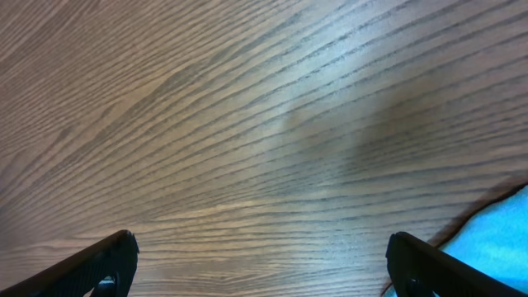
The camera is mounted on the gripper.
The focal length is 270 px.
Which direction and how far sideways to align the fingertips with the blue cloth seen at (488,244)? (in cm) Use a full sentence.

The off-center distance of the blue cloth seen at (488,244) from the gripper centerline is 14.4 cm to the right.

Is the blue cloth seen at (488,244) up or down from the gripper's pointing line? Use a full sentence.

To aim directly at the blue cloth seen at (488,244), the end effector must shift, in its own frame, down.

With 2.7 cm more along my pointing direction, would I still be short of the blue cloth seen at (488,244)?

Yes

